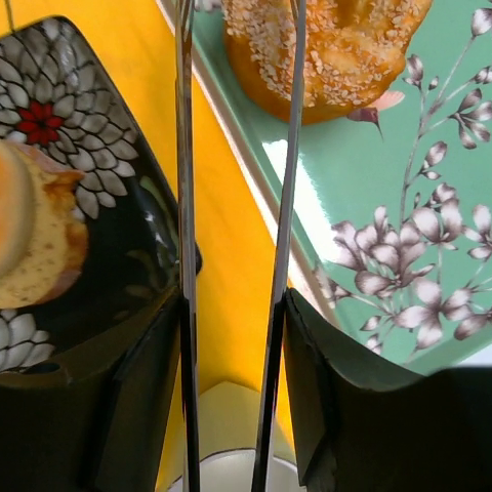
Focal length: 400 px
[request] If the bread near (357, 38) were dragged vertically to the bottom of the photo, would the bottom-left quarter contain it? Return JSON.
[reply] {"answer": "no"}
[request] To move the black flowered plate near (36, 87) off the picture by the shortest route, should it be slid right or left? Return JSON.
[reply] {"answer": "left"}
[request] If this photo were printed on thin paper and viewed from the printed side, on which side would the yellow placemat near (127, 31) be: left or right? Return JSON.
[reply] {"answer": "left"}
